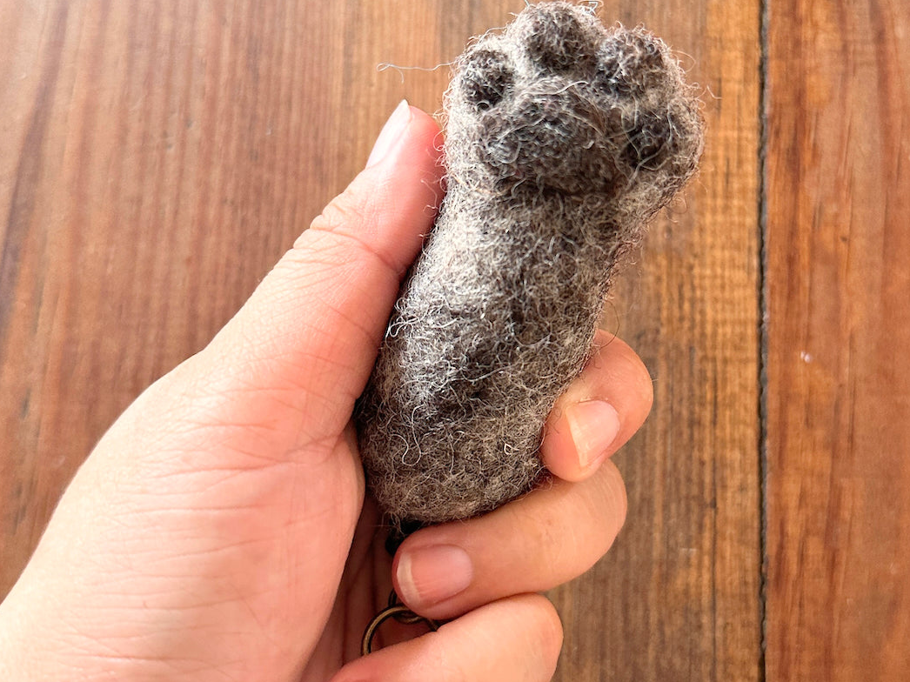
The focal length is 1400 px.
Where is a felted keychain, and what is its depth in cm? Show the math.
Location: (520, 264)
Edges: (368, 647), (593, 14)
Apparent size = √((593 − 368)² + (647 − 14)²) = 672 px
True size ≈ 10.5 cm
Depth = focal length × true size ÷ apparent size = 1400 × 10.5 ÷ 672 = 21.9 cm
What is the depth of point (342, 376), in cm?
25.2
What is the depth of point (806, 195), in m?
0.31
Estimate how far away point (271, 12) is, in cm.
30.4
